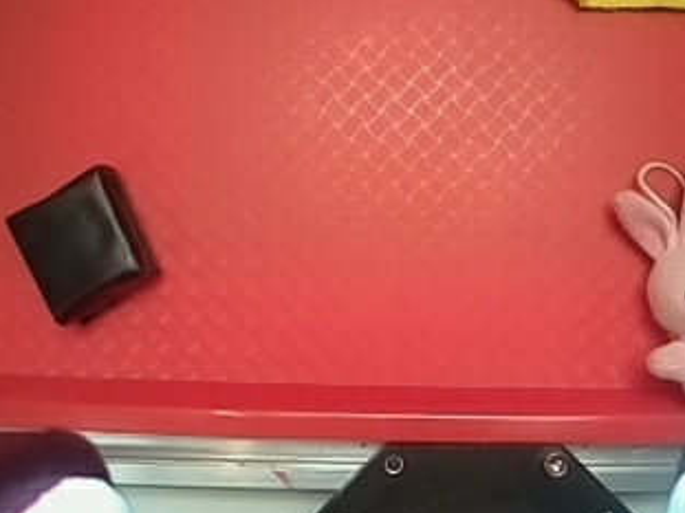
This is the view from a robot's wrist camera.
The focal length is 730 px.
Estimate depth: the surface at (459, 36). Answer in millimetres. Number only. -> 295
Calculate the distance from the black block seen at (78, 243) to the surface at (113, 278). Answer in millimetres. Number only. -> 20
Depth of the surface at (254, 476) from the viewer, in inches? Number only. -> 11.8
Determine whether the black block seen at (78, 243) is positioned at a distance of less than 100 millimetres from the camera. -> no
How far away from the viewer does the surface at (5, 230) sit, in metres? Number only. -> 0.305
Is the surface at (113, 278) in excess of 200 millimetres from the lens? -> yes
